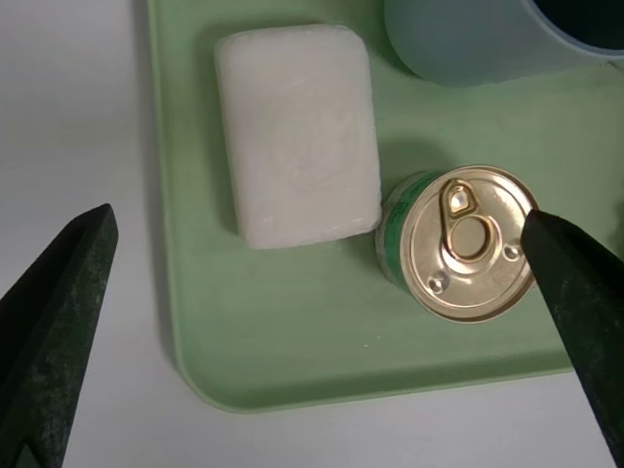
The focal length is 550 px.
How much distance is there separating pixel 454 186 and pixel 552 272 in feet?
0.374

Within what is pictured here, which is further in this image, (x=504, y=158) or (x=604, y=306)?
(x=504, y=158)

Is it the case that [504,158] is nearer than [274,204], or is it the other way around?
[274,204]

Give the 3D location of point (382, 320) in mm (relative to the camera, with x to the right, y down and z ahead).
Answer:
(33, 41, 263)

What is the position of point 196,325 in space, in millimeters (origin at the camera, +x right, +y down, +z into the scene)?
(-52, 41, 241)

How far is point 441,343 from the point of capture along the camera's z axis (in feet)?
0.892

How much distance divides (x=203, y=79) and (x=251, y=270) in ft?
0.279

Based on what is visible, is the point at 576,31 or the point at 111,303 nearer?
the point at 576,31

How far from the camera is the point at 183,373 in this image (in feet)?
0.759

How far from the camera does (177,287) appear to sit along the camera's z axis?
0.236m

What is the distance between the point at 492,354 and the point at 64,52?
0.242 meters

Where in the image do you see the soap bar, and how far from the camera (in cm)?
(299,134), 21.6 cm

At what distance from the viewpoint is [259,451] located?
0.847ft

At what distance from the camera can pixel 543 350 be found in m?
0.287

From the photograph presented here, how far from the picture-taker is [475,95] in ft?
0.853

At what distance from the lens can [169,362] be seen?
243 millimetres

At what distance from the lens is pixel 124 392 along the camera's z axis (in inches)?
9.42
